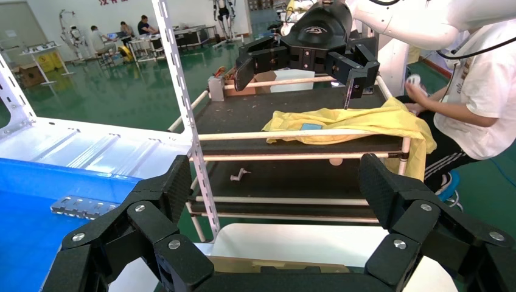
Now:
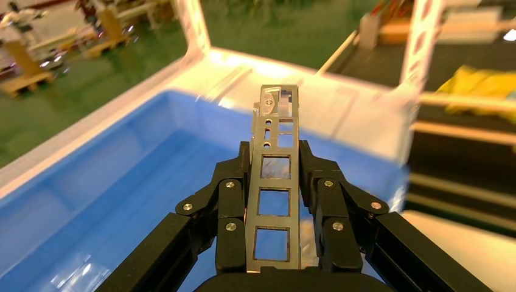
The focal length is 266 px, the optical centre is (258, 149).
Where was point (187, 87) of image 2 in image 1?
[5, 153]
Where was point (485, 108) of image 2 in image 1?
[284, 137]
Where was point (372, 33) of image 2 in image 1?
[219, 90]
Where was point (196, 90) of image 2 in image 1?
[14, 155]
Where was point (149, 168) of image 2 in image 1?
out of view
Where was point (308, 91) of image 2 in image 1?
[122, 142]
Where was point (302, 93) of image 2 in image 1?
[117, 144]
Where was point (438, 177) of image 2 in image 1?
[281, 195]
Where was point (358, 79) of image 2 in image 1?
[208, 128]
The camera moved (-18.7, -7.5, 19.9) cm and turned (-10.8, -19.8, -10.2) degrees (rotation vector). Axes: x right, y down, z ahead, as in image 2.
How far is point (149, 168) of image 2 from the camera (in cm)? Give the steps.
In image 1: out of view, so can't triangulate
Depth ≈ 39.6 cm
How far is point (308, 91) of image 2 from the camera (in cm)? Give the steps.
In image 1: (122, 142)
Lens distortion: small
Without the rotation = (122, 142) rotated by (10.8, 19.8, 10.2) degrees = (229, 79)
Shift in x = 229 - 308 = -79 px
Pixels from centre = 229 - 258 = -29 px
Depth = (focal length · move right - pixels from centre · move ahead) / shift = (266 · (-18.7) - (-29) · 19.9) / (-79) = (-4974.2 - (-577.1)) / (-79) = -4397.1 / (-79) = 55.7 cm
